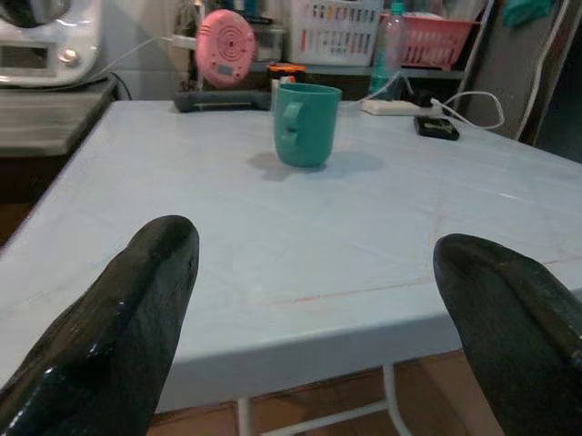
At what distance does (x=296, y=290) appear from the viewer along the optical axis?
0.256 m

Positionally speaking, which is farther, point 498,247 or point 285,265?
point 285,265

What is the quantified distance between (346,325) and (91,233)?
0.220m

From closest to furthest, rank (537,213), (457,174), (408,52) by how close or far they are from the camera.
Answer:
1. (537,213)
2. (457,174)
3. (408,52)

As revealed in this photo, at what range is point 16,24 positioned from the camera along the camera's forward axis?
759 millimetres

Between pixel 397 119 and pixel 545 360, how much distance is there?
761mm

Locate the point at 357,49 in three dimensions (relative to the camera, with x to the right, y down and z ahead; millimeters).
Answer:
(154, -393, 874)

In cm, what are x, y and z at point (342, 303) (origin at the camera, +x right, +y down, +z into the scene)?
(3.3, 5.8, 24.6)

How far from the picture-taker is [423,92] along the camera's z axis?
2.690 ft

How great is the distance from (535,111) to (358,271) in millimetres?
848

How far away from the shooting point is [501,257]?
3.09 inches

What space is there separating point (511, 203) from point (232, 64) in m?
0.588

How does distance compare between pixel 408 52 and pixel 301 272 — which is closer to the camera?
pixel 301 272

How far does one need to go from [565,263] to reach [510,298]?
30.3 cm

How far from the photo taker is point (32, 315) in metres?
0.218

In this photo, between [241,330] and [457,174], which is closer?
[241,330]

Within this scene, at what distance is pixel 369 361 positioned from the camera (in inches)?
9.33

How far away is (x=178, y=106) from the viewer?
694 millimetres

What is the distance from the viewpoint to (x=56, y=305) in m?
0.227

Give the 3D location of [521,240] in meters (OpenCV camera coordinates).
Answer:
(0.211, 0.023, 0.339)

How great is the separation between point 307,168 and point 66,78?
614 mm

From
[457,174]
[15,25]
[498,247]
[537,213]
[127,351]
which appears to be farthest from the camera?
[15,25]

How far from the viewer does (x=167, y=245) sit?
3.17 inches
